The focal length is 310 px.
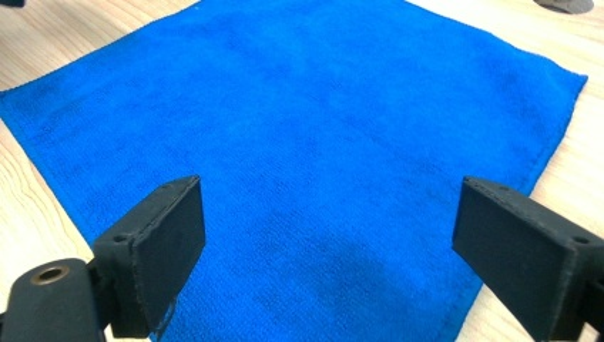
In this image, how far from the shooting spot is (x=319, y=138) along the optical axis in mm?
186

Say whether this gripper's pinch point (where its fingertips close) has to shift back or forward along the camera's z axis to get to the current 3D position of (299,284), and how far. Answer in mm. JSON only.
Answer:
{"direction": "forward", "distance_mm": 27}

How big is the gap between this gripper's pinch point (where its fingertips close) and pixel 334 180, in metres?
0.058

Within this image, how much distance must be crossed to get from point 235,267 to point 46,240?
0.100 m

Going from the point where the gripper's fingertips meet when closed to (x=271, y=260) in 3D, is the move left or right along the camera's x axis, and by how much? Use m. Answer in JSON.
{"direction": "left", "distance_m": 0.023}

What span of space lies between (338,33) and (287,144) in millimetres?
120

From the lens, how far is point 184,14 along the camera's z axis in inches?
10.51

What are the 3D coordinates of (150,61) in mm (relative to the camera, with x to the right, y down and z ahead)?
(-113, -81, 230)

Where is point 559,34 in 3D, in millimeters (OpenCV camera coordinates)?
(205, -108, 245)

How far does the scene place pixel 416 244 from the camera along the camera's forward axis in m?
0.148

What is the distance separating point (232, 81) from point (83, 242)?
13.1cm

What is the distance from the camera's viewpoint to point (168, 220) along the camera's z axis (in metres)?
0.075

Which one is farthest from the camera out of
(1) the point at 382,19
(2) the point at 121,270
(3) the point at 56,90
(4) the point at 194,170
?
(1) the point at 382,19

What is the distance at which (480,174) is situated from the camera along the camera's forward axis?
0.557 ft

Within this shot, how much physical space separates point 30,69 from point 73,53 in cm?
3.1

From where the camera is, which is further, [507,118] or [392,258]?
[507,118]

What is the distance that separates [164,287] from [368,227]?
104mm

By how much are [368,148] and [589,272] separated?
0.412 ft

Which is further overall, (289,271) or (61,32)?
(61,32)

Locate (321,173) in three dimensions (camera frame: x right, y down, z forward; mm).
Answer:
(11, 1, 172)

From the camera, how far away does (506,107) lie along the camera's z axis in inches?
7.76

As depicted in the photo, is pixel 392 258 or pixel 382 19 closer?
pixel 392 258

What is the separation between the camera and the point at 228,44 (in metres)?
0.239

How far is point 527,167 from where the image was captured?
171 millimetres

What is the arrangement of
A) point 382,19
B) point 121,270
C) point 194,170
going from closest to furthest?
point 121,270
point 194,170
point 382,19

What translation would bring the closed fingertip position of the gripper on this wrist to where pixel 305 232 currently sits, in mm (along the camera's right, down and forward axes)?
(-7, 24, 40)

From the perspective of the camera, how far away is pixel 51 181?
0.174m
